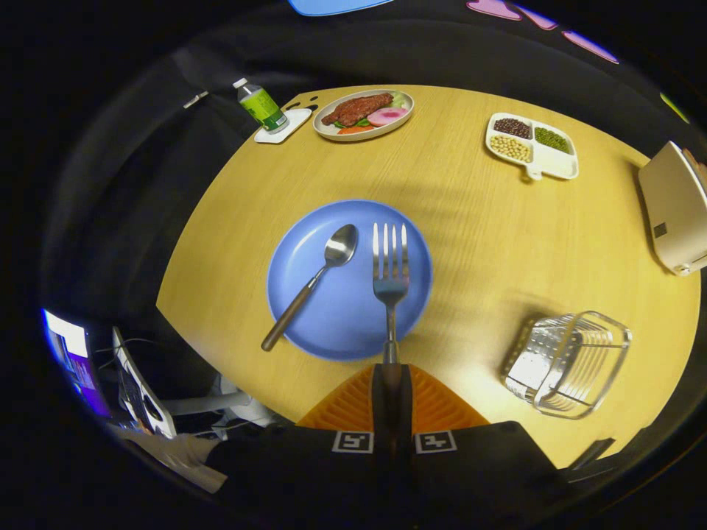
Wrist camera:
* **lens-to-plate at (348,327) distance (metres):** 0.264
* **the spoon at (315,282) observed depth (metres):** 0.286
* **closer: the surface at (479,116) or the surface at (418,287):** surface at (418,287)
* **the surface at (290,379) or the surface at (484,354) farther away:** surface at (290,379)
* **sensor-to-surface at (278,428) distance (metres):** 0.066
